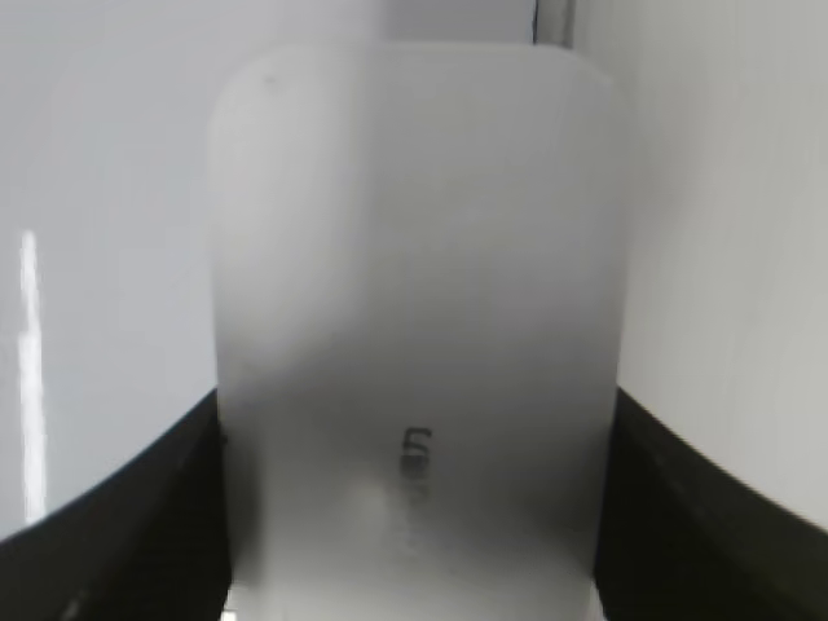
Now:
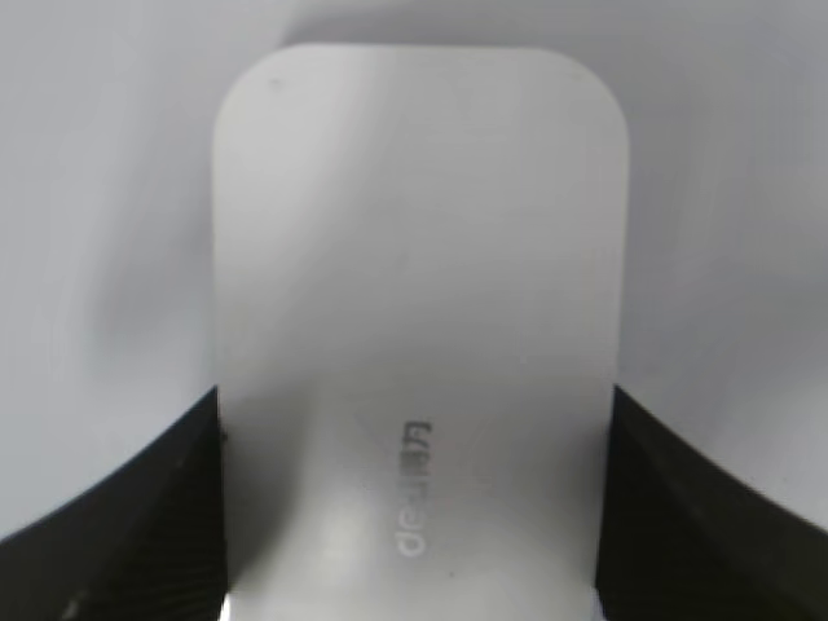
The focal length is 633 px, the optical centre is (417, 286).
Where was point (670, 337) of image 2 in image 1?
out of view
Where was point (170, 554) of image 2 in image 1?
on the gripper
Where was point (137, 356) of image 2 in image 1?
out of view
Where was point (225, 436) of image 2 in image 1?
on the gripper
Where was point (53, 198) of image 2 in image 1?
out of view
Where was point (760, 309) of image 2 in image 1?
out of view
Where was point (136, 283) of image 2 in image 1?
out of view
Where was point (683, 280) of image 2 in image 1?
out of view
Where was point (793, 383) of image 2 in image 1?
out of view
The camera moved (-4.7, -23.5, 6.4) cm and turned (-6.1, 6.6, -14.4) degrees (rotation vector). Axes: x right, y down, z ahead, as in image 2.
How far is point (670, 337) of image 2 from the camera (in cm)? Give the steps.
Match in image 1: out of view, so can't triangulate
Depth ≈ 13.6 cm
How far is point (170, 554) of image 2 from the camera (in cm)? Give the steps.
Match in image 1: it moves with the camera, so can't triangulate
Depth ≈ 7.6 cm
